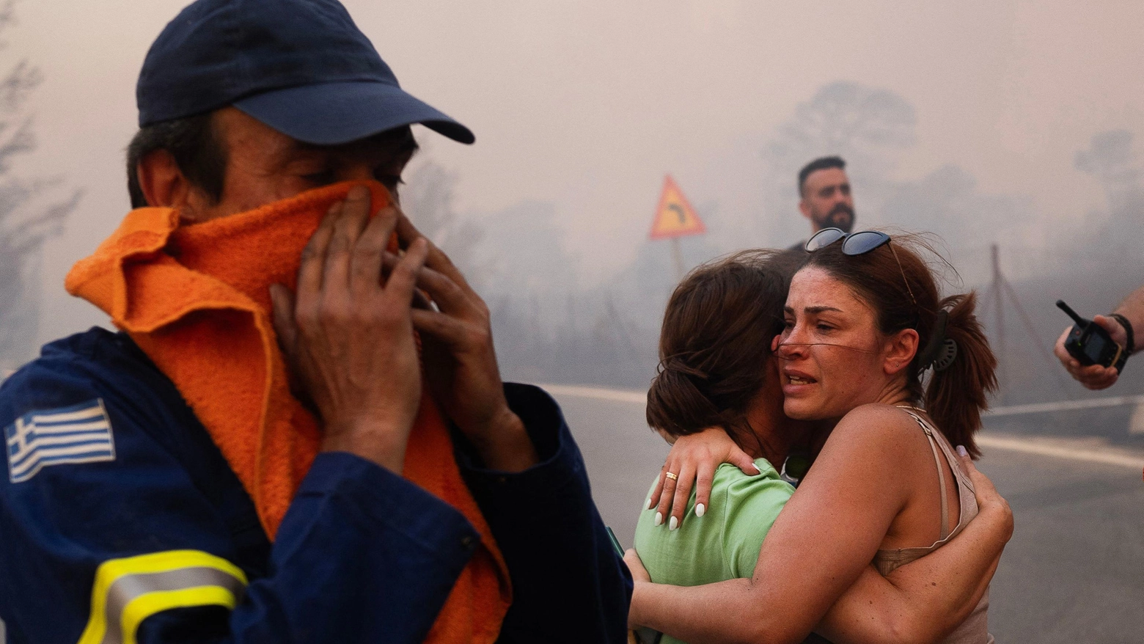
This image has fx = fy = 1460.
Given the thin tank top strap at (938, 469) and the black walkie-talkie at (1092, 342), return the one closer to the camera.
thin tank top strap
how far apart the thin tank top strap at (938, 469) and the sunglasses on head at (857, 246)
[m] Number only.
0.3
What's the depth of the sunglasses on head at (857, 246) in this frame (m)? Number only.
1.9
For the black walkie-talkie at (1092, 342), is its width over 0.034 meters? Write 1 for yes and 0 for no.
1
